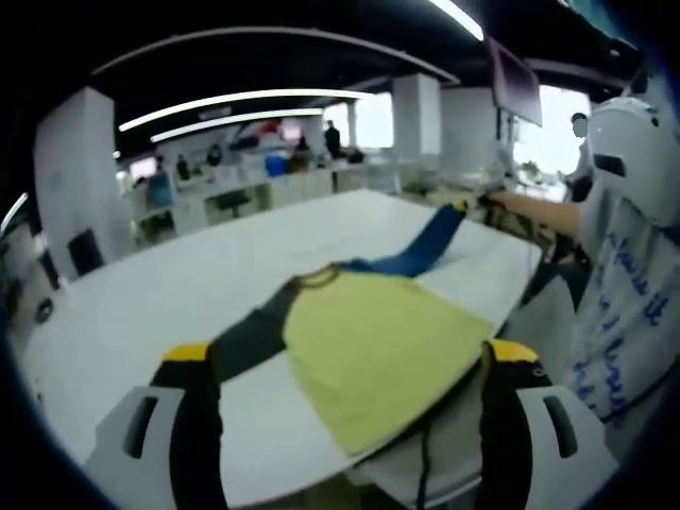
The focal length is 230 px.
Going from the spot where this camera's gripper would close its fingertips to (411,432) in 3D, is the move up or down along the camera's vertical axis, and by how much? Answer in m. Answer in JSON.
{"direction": "down", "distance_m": 0.225}

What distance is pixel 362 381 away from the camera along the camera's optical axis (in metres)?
0.32

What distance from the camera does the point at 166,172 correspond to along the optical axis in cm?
164.3

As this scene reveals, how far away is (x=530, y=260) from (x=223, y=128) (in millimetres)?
7292

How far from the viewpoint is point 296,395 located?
299 millimetres

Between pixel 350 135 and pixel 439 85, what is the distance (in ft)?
9.84

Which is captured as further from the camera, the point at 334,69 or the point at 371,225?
the point at 334,69

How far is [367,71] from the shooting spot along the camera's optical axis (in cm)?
393.3

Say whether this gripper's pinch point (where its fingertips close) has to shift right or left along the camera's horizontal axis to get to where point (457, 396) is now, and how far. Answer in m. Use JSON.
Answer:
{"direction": "right", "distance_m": 0.187}

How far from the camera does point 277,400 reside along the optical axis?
28.8 cm

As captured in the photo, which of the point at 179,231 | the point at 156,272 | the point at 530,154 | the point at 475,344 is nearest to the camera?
the point at 475,344

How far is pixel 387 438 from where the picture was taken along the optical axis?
0.744 feet

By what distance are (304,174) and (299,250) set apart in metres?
2.04

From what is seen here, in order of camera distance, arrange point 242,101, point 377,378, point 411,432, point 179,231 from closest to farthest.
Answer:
1. point 411,432
2. point 377,378
3. point 179,231
4. point 242,101

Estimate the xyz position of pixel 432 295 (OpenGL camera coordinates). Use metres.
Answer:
(0.202, -0.114, -0.506)

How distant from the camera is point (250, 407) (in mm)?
269

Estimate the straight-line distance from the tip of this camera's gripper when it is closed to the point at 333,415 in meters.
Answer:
0.24

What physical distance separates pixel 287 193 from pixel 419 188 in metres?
2.30

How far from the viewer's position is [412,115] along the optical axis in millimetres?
3969

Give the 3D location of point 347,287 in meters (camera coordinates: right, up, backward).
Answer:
(-0.001, -0.097, -0.558)

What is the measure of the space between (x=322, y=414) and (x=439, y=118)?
534.9 centimetres

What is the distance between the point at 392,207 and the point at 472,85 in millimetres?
4959

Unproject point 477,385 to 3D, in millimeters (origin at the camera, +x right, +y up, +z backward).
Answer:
(230, -244, -299)

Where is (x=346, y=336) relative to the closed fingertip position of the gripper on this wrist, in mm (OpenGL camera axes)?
(0, -119, -289)

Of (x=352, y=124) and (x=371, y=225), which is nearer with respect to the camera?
(x=371, y=225)

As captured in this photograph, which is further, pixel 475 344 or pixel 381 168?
pixel 381 168

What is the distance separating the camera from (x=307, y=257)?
71.1 cm
